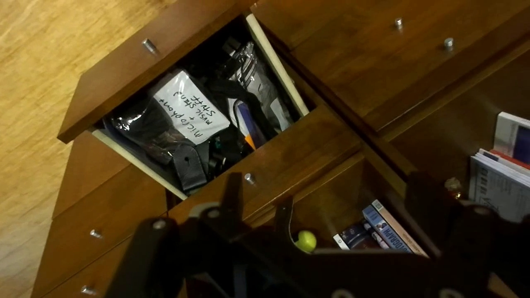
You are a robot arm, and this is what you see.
Tell me the distance from the camera to the handwritten card at column 190, row 108.

49.6cm

Before I do anything, I need to know how wide the handwritten card at column 190, row 108 is.

7.5cm

Please, the length of the handwritten card at column 190, row 108?

11.6cm

What is the Euclidean distance between the handwritten card at column 190, row 108 and the yellow-green ball at column 306, row 241?

29.5cm

Say the depth of the yellow-green ball at column 306, row 241.

51.3cm

